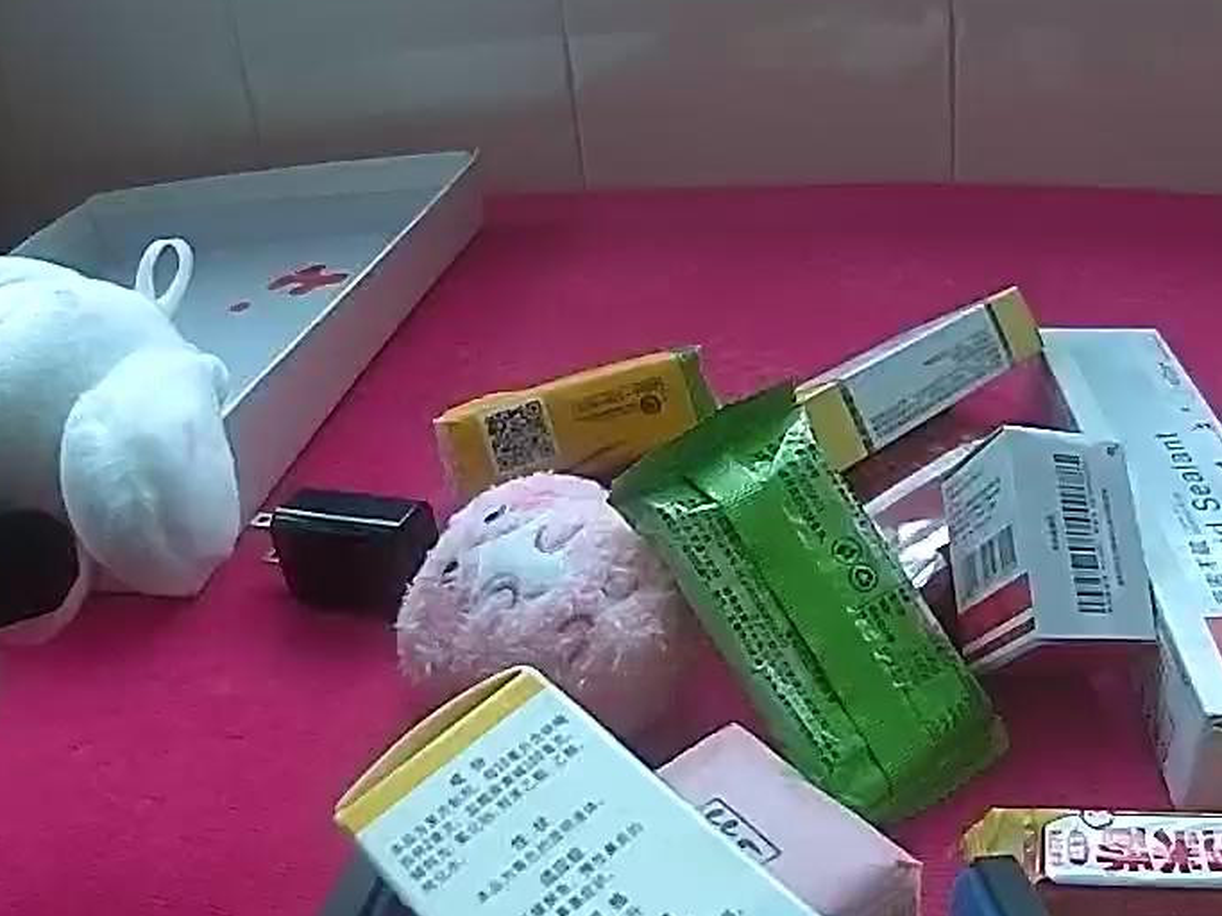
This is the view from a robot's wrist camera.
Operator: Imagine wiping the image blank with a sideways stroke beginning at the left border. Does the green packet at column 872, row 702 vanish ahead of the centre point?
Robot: no
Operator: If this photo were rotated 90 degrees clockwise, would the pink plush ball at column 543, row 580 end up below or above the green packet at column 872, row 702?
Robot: above
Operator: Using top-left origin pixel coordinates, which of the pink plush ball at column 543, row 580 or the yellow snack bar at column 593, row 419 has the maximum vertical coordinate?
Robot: the pink plush ball
